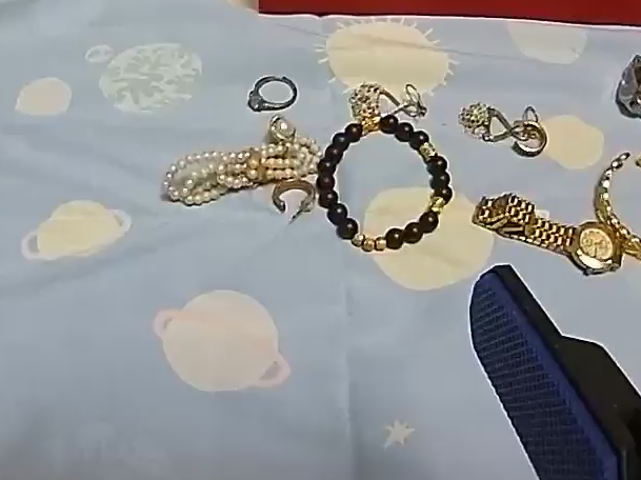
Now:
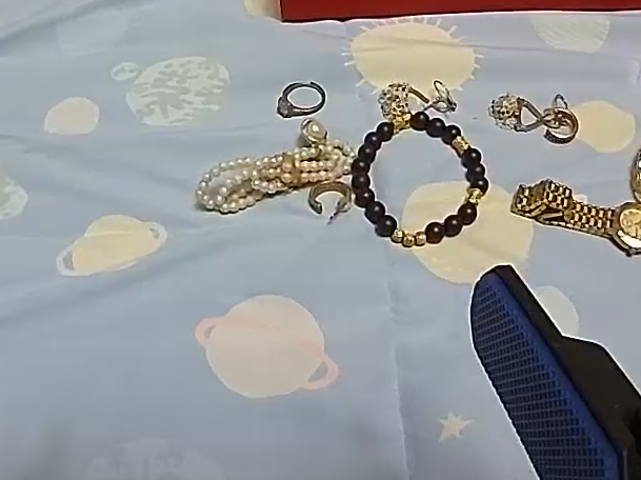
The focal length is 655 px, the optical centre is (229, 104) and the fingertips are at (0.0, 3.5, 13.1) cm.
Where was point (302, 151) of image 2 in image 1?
[269, 147]
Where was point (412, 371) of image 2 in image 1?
[362, 374]
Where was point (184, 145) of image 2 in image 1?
[153, 134]
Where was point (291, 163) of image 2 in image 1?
[257, 160]
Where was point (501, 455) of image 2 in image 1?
[446, 461]
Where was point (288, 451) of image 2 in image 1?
[237, 445]
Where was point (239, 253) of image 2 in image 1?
[199, 246]
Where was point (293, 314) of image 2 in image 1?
[249, 310]
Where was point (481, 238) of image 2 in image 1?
[440, 247]
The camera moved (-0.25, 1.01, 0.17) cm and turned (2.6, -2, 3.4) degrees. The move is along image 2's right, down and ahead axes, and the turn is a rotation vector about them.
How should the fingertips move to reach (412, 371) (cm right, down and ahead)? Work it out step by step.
Match in image 1: (362, 374)
Lens distortion: large, but it has little effect on this depth
With the camera's turn undone = (362, 374) rotated by (-2.6, 2, -3.4) degrees = (406, 402)
Parallax in y = 402 - 371 = 31 px
Pixels from centre = 402 - 104 = 298 px
Depth = (focal length · move down - pixels from centre · move ahead) / parallax = (655 · 1.01 - 298 · 0.17) / 31 = (661.55 - 50.66) / 31 = 610.89 / 31 = 19.7 cm
Right of the camera ≈ 6.0 cm
Down from the camera ≈ 8.8 cm
From the fingertips = (right, down, depth) - fingertips = (6.0, 8.8, 19.7) - (0.0, 3.5, 13.1) = (6.0, 5.3, 6.6) cm
Between the fingers? no
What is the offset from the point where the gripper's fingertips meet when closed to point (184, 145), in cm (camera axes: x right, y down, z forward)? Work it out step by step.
Match in image 1: (153, 134)
Lens distortion: small
With the camera's turn undone = (153, 134) rotated by (-2.6, 2, -3.4) degrees = (179, 167)
Parallax in y = 167 - 145 = 22 px
Pixels from centre = 167 - 104 = 63 px
Depth = (focal length · move down - pixels from centre · move ahead) / parallax = (655 · 1.01 - 63 · 0.17) / 22 = (661.55 - 10.71) / 22 = 650.84 / 22 = 29.6 cm
Right of the camera = (x - centre x) · depth / focal length = (184 - 229) · 29.6 / 655 = -2.0 cm
Down from the camera = (y - centre y) · depth / focal length = (145 - 104) · 29.6 / 655 = 1.9 cm
From the fingertips = (right, down, depth) - fingertips = (-2.0, 1.9, 29.6) - (0.0, 3.5, 13.1) = (-2.0, -1.6, 16.5) cm
Between the fingers? no
